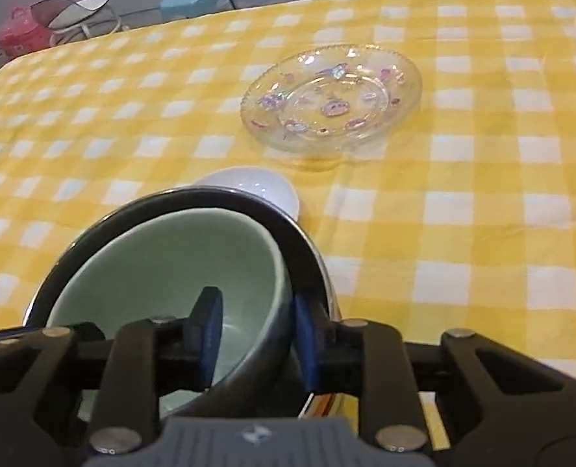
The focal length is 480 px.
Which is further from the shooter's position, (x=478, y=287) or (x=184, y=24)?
(x=184, y=24)

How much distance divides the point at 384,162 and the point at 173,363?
0.27 metres

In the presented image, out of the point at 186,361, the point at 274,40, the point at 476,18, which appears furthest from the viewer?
the point at 274,40

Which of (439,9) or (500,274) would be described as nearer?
(500,274)

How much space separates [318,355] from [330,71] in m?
0.37

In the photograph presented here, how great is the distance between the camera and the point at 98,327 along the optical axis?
17.3 cm

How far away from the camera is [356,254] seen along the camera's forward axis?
0.29 metres

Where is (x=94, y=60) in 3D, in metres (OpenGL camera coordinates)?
(-0.263, 0.232, -0.596)

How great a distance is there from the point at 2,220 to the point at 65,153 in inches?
3.79

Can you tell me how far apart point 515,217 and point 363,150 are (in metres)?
0.12

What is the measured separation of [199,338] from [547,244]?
0.774 ft

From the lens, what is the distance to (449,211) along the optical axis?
0.966ft

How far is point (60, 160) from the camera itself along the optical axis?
1.460ft

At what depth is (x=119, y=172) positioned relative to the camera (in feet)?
1.33

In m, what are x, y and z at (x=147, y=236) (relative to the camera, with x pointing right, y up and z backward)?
(-0.052, -0.002, -0.176)

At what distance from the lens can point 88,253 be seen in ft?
0.60

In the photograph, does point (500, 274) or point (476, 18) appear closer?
point (500, 274)

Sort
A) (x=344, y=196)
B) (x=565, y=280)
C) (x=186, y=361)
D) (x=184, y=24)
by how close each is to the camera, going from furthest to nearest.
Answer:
(x=184, y=24), (x=344, y=196), (x=565, y=280), (x=186, y=361)

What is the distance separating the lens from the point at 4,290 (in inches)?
13.38

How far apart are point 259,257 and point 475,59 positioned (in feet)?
1.10

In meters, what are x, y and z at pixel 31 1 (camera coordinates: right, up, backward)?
(-1.247, 1.110, -1.937)

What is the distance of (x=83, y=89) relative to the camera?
0.55 meters

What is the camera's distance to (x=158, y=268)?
181 millimetres
